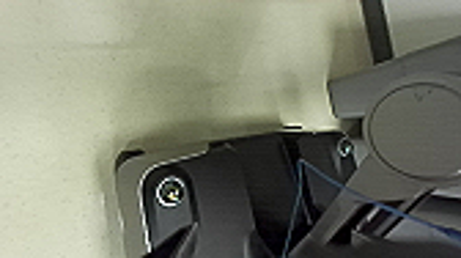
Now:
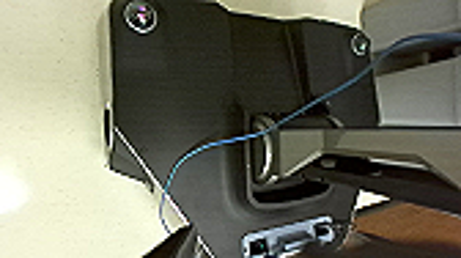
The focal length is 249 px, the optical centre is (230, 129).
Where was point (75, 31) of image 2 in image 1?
[79, 166]
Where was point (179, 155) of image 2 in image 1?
out of view
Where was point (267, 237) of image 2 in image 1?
out of view
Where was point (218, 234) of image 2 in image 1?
out of view
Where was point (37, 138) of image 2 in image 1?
out of view
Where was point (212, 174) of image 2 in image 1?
out of view
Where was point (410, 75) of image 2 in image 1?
hidden
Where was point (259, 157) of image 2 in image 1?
out of view
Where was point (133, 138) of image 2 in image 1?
out of view
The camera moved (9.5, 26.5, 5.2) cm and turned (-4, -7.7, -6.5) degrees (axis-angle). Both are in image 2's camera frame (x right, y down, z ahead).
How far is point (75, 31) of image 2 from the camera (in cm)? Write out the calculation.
Same point in image 1: (79, 166)
Lens distortion: small
Corrected for the turn = (79, 166) rotated by (4, 7.7, 6.5) degrees = (120, 132)
Disparity in y = 132 − 31 = 101 px
Pixels from centre = 132 − 129 = 3 px
Depth = (focal length × move down − pixels from centre × move ahead) / disparity = (249 × 26.5 − 3 × 5.2) / 101 = (6598.5 − 15.6) / 101 = 6582.9 / 101 = 65.2 cm
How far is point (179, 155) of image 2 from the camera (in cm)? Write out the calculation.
Same point in image 1: out of view, so can't triangulate
Estimated depth ≈ 43.5 cm
